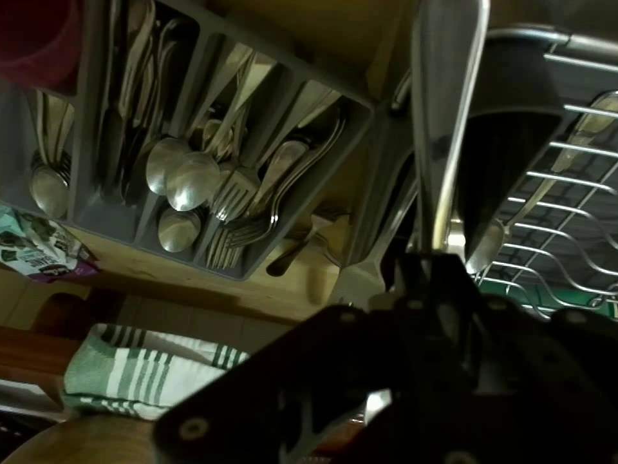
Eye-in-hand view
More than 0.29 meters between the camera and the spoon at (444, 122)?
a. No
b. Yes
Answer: a. No
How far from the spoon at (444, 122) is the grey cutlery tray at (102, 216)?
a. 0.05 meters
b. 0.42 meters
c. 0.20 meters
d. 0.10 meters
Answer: b. 0.42 meters
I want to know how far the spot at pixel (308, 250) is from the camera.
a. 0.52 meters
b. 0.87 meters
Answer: a. 0.52 meters
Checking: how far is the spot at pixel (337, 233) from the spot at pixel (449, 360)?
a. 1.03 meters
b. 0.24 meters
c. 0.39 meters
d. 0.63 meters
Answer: c. 0.39 meters
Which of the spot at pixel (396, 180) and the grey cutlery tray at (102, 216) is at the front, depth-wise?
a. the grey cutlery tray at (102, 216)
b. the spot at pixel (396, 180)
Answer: b. the spot at pixel (396, 180)
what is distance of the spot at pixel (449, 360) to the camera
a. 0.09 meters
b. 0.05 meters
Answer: a. 0.09 meters
